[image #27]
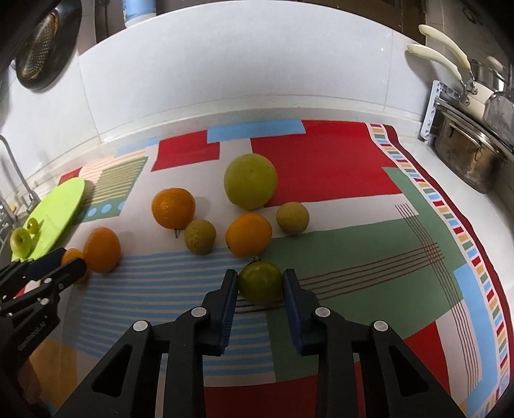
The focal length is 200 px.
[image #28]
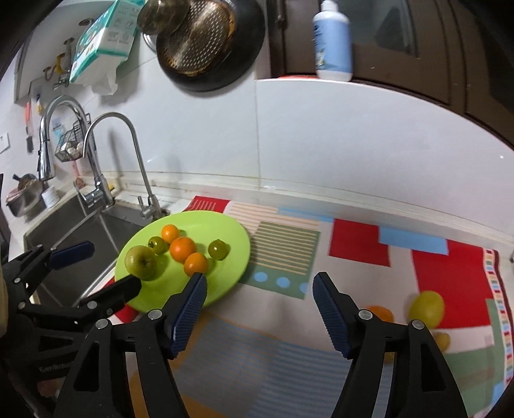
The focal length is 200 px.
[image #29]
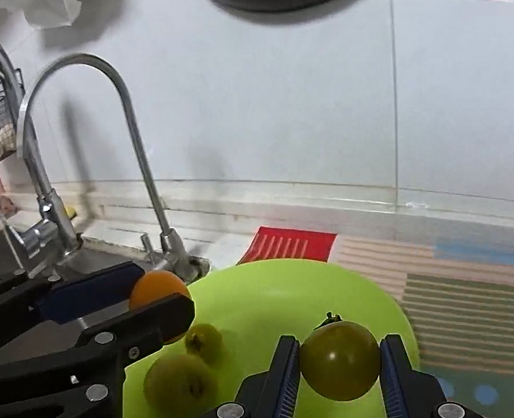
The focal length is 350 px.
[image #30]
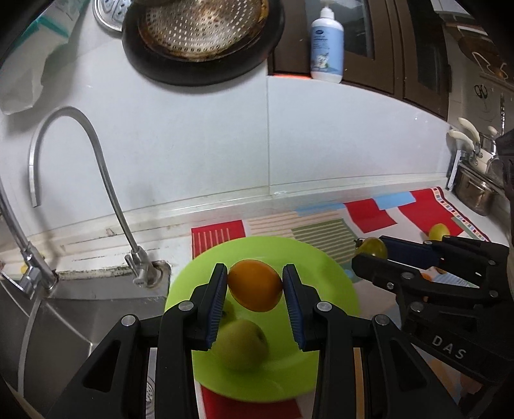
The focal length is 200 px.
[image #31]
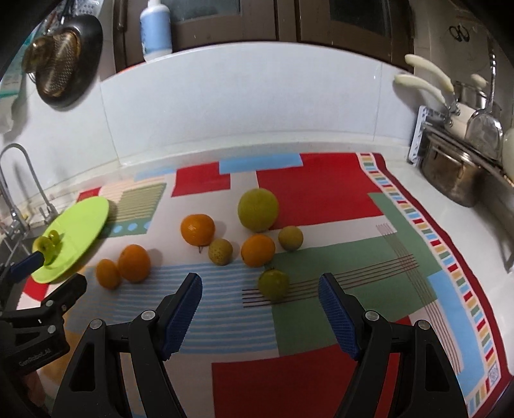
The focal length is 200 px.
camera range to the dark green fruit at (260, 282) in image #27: 10.7 cm
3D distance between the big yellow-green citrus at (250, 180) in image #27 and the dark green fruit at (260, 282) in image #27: 8.5 cm
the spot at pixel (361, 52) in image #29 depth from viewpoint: 27.3 cm
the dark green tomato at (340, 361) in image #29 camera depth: 9.9 cm
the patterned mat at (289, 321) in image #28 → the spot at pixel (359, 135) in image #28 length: 28.1 cm
